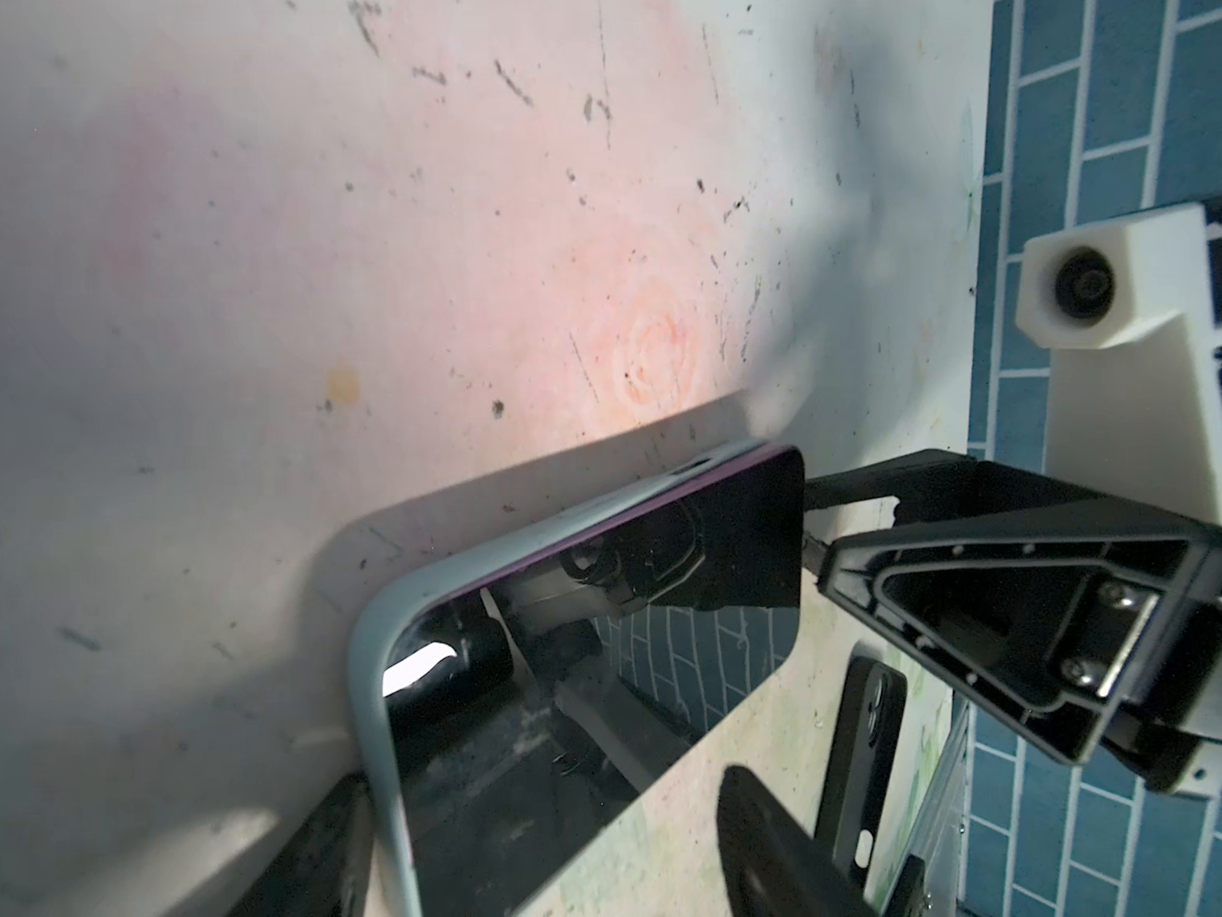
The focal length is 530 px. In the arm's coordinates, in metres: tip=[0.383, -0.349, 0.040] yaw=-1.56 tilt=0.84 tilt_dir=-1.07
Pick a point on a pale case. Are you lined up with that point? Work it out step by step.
Pale case: pixel (370, 706)
Going straight down, the gripper lands at: (495, 764)
Offset right in the image ~ -0.023 m
Offset up in the image ~ 0.017 m
Image right, in the arm's axes = (cos(yaw), sin(yaw)) = (cos(-1.56), sin(-1.56)) = (0.011, -1.000)
Image up, in the arm's axes = (-sin(yaw), cos(yaw)) = (1.000, 0.011)
Move = offset right * image right + offset up * image up = -0.023 * (0.011, -1.000) + 0.017 * (1.000, 0.011) = (0.017, 0.023) m
Goal = tip + move = (0.383, -0.349) + (0.017, 0.023) = (0.400, -0.326) m
Length of the move = sqrt(0.017**2 + 0.023**2) = 0.029 m
Lined up (within 0.02 m)? 0.029 >= 0.02, so no
